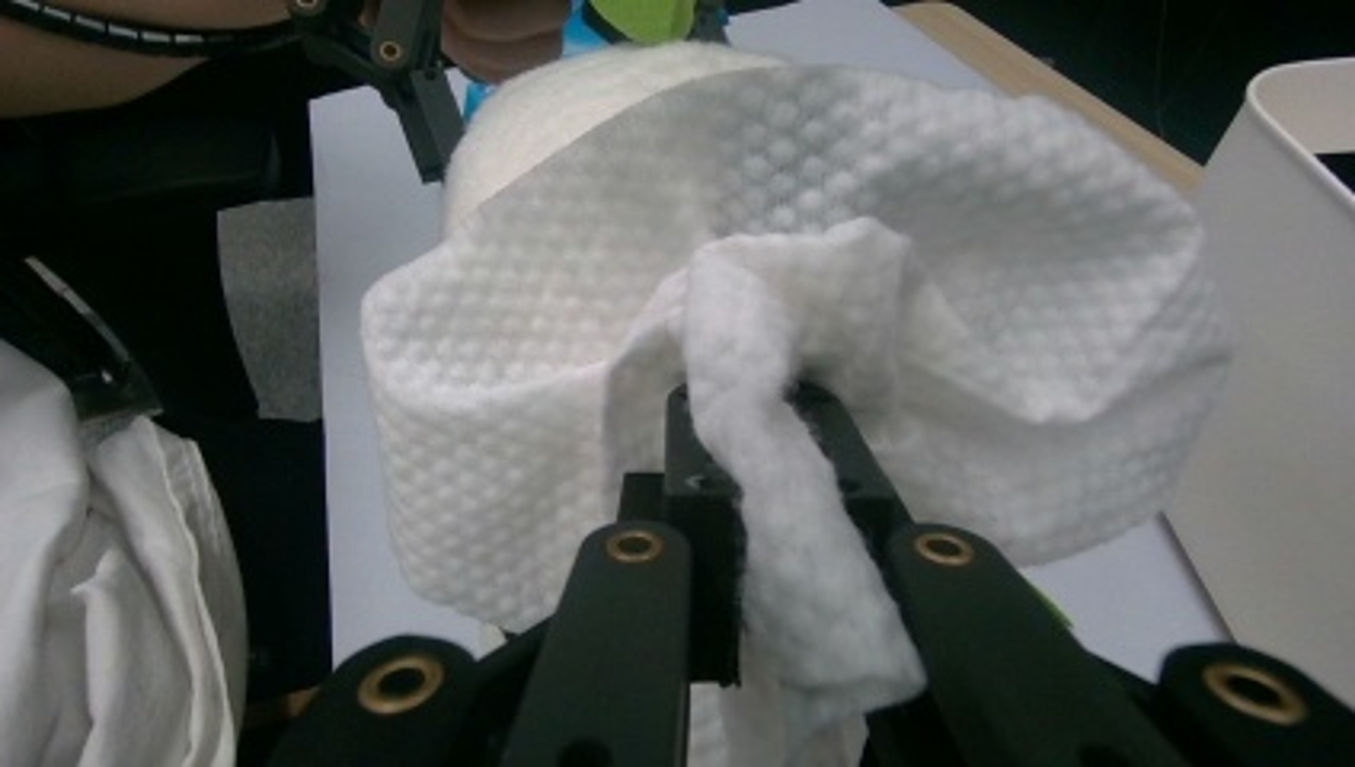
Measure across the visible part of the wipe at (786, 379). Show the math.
True span ≈ 15.3 cm
Edges: (450, 172), (1065, 551)
Apparent span = √((1065 − 450)² + (551 − 172)²) = 722 px
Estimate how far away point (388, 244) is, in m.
0.434
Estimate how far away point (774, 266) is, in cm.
9.1
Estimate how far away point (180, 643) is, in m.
0.318
